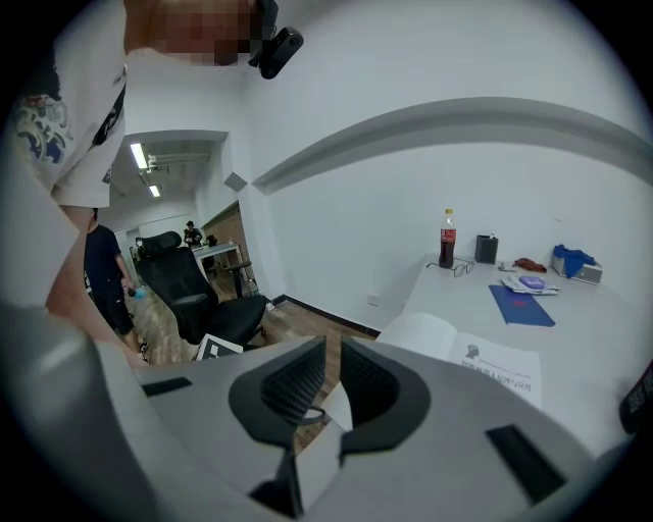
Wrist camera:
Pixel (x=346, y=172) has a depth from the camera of 95.6 centimetres.
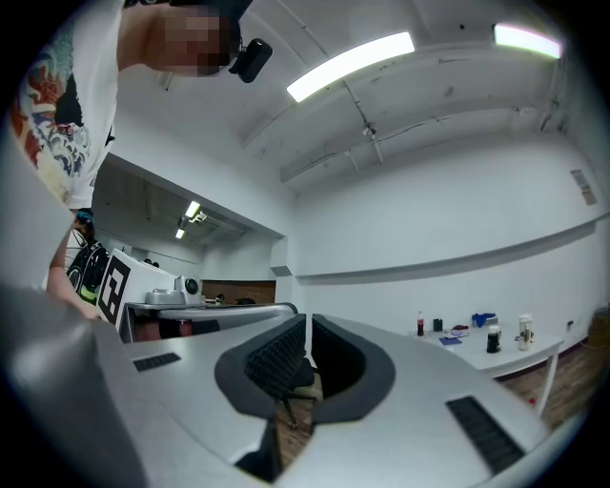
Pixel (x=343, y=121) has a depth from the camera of 163.1 centimetres.
